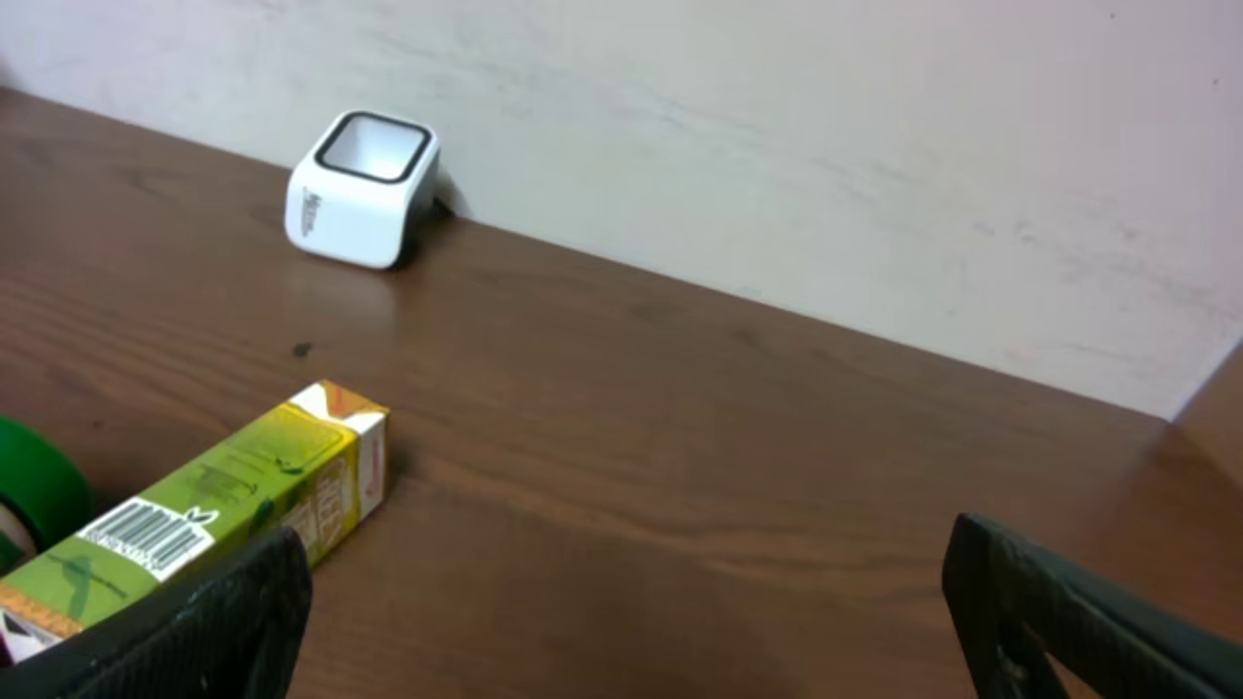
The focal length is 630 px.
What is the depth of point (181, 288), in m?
0.404
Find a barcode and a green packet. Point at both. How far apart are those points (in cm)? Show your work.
Barcode: pixel (144, 532), depth ≈ 19.3 cm
Green packet: pixel (296, 474), depth ≈ 23.0 cm
Gap across the image ≈ 3.1 cm
Depth gap = 23.0 - 19.3 = 3.7 cm
Straight-line distance = sqrt(gap across the image^2 + depth gap^2) = sqrt(3.1^2 + 3.7^2) = 4.8 cm
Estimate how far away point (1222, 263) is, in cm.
57.3
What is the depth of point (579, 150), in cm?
57.5
